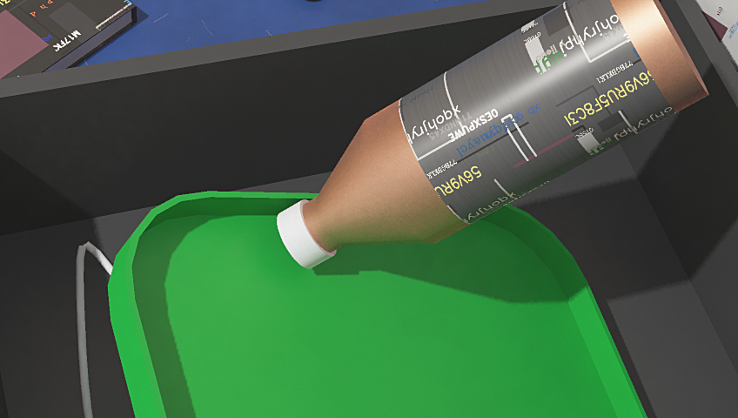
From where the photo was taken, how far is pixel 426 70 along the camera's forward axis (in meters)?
0.68

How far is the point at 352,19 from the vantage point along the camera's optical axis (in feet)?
2.63

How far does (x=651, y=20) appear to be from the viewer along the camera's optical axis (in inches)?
20.00

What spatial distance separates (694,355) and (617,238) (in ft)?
0.27

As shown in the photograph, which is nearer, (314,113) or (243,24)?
(314,113)

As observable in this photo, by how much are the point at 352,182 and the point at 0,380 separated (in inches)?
7.99

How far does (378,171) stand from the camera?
1.798ft

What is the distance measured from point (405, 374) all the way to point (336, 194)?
9.5cm

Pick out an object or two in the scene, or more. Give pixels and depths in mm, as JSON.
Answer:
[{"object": "bottle", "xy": [499, 127], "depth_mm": 530}]

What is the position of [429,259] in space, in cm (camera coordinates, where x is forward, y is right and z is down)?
(64.8, 3.1, 2.6)

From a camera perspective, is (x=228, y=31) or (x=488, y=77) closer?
(x=488, y=77)

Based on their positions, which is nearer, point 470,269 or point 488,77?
point 488,77

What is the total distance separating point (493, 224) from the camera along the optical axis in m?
0.69

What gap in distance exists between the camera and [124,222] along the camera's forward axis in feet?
2.28

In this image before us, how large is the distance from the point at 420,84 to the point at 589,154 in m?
0.17

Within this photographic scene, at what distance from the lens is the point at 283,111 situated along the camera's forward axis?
66.7 centimetres

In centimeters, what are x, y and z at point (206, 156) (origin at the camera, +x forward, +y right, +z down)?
(67.9, -8.7, -2.8)

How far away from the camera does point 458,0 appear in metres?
0.82
